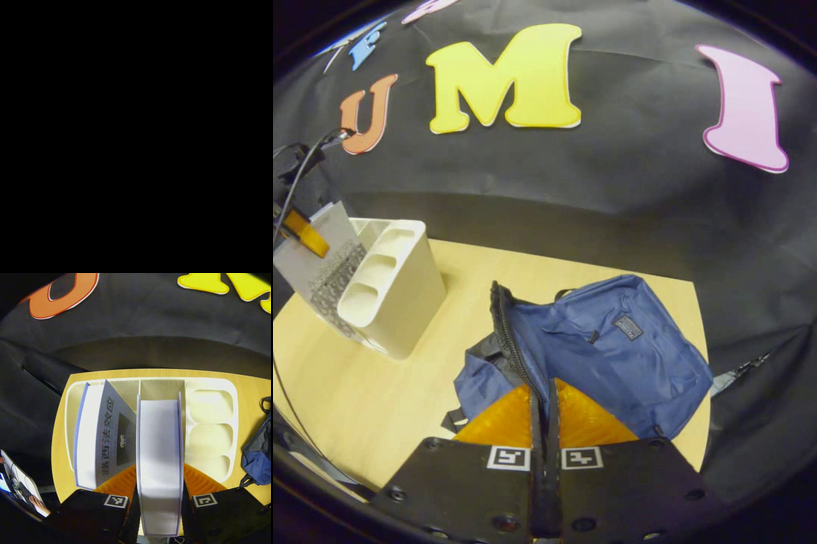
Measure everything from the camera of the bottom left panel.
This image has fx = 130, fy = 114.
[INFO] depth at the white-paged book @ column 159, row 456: 9.8 cm
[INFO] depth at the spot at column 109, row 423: 17.8 cm
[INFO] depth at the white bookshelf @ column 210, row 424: 18.8 cm
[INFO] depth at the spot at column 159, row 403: 11.7 cm
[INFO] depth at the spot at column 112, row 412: 19.4 cm
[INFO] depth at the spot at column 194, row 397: 20.4 cm
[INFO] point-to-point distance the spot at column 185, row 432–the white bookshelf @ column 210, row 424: 4.8 cm
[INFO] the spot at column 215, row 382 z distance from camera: 18.7 cm
